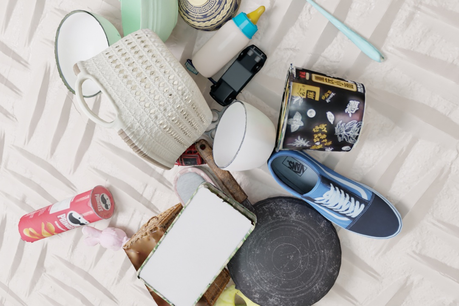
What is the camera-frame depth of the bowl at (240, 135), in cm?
64.1
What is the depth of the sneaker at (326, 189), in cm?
62.9
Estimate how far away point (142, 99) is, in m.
0.553
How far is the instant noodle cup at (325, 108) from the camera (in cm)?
59.4
